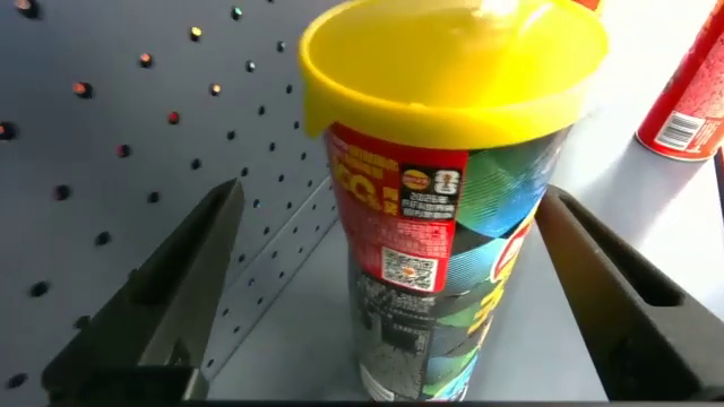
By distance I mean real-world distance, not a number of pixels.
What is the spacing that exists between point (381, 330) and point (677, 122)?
0.37 meters

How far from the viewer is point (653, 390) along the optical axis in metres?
0.07

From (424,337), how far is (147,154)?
0.13 metres

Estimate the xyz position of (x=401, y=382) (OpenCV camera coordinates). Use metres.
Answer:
(0.016, 0.070, 0.151)

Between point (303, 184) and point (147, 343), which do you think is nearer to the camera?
point (147, 343)

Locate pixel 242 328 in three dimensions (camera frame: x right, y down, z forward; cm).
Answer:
(-7.9, 7.7, 24.4)

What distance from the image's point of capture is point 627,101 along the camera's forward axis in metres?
0.42

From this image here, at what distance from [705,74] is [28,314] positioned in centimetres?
46.8

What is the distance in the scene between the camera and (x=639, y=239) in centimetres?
28.2

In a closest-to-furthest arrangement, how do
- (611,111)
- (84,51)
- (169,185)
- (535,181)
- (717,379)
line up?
(717,379) → (535,181) → (84,51) → (169,185) → (611,111)

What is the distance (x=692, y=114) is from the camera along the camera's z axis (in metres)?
0.32

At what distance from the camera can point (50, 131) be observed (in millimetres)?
120

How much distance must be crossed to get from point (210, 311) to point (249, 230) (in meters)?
0.13

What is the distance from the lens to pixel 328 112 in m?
0.08

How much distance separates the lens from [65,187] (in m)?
0.13

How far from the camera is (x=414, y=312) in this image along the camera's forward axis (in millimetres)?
114

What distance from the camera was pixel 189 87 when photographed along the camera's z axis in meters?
0.16

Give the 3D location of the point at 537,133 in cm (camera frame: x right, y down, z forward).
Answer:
(3.3, -1.5, 6.8)

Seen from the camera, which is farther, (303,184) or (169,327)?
(303,184)

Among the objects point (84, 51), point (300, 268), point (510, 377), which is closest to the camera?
point (84, 51)

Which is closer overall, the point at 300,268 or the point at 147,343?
the point at 147,343

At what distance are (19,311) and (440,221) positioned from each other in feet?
0.49

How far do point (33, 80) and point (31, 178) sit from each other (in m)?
0.03
